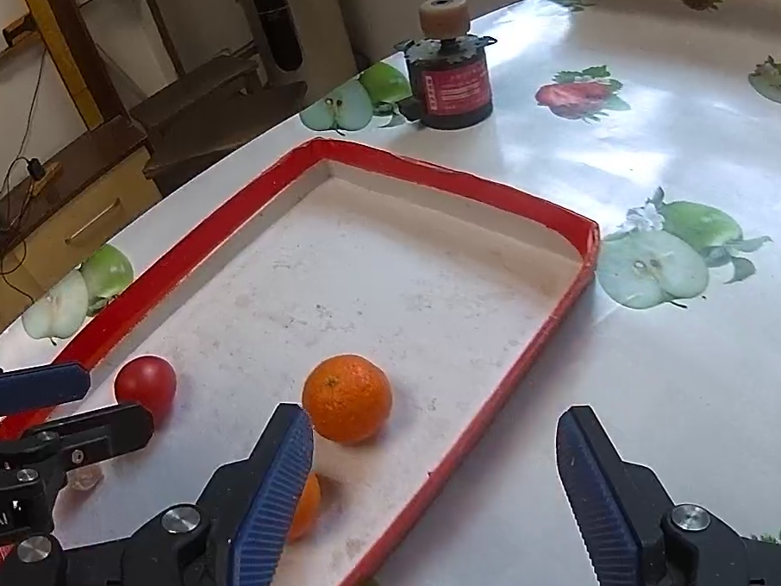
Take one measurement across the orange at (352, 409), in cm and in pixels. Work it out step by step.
True size ≈ 3.5 cm
Endpoints: (328, 358), (367, 438)
Size in pixels = √((367 - 328)² + (438 - 358)²) = 89 px
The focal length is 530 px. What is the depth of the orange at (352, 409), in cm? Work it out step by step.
Distance = focal length × true size / size in pixels = 530 × 3.5 / 89 = 20.8 cm
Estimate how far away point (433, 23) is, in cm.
32.3
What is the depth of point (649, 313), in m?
0.233
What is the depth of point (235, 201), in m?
0.308
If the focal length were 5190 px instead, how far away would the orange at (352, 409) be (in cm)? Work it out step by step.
Distance = focal length × true size / size in pixels = 5190 × 3.5 / 89 = 204.1 cm
